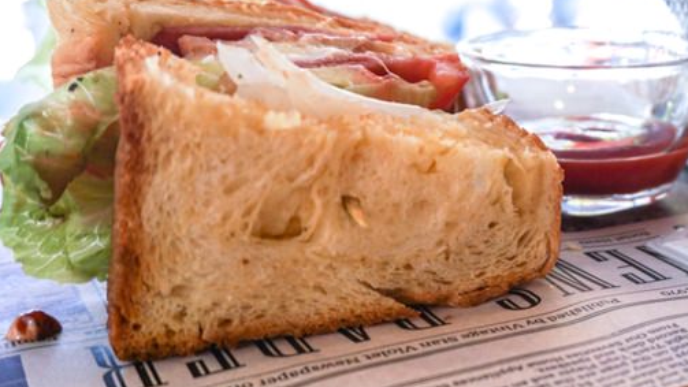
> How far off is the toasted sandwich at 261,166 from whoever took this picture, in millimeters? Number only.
389
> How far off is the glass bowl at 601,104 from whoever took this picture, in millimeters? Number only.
507
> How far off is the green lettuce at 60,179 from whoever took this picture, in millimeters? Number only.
404
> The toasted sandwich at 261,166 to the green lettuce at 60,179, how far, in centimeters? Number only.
5.5
